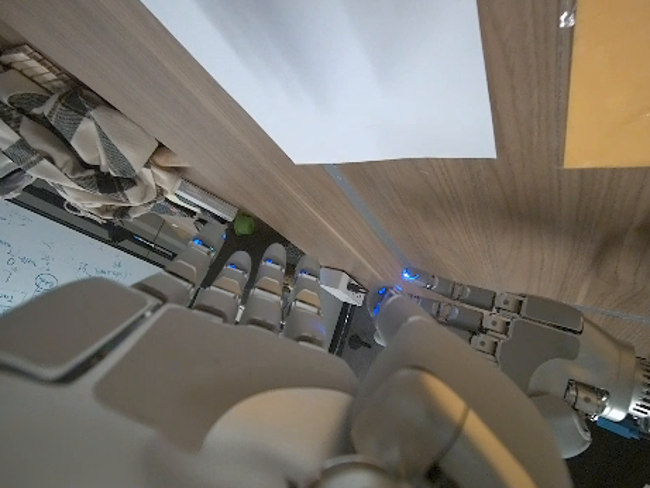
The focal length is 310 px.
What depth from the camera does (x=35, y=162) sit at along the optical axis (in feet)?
1.675

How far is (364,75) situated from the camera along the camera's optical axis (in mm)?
224

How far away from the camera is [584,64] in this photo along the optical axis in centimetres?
16.8

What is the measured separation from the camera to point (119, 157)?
1.698 feet

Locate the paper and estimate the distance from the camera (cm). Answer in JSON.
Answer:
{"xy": [326, 59], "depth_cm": 22.3}

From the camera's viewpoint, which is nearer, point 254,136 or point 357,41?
point 357,41

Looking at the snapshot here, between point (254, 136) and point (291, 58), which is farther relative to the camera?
point (254, 136)

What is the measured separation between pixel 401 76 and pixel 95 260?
1.894 m

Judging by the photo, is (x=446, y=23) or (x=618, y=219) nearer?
(x=446, y=23)

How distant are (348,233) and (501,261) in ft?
0.730

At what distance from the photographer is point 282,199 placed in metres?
0.486

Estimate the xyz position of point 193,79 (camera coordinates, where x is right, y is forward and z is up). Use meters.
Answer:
(-0.124, 0.295, 0.143)

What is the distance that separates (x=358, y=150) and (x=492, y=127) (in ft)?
0.387

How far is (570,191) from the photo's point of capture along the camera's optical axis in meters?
0.257

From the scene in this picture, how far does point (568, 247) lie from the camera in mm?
333

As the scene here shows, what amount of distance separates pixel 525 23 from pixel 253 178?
361 mm

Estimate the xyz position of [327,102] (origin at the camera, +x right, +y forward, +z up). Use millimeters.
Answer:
(2, 261, 109)

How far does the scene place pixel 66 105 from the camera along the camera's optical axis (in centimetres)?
45.6
